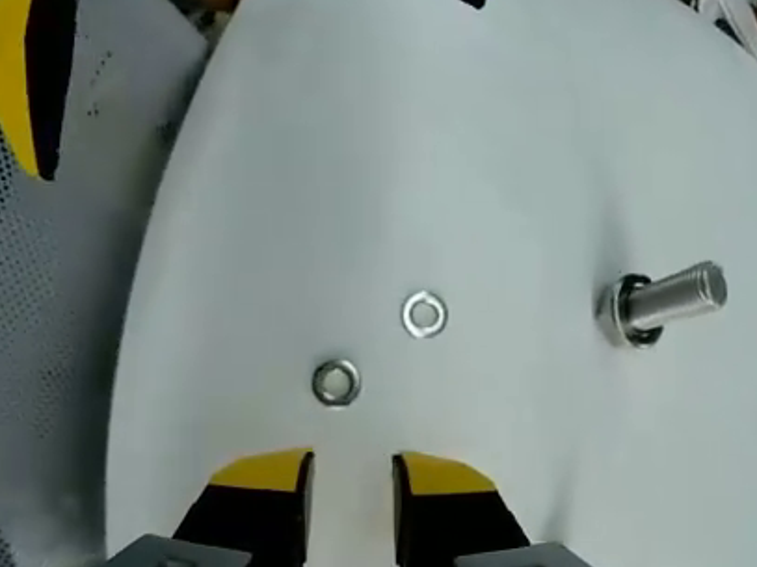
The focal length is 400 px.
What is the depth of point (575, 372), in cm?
15.1
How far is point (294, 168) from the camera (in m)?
0.175
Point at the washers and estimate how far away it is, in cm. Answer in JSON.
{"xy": [339, 382], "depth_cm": 15.2}
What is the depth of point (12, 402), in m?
0.126
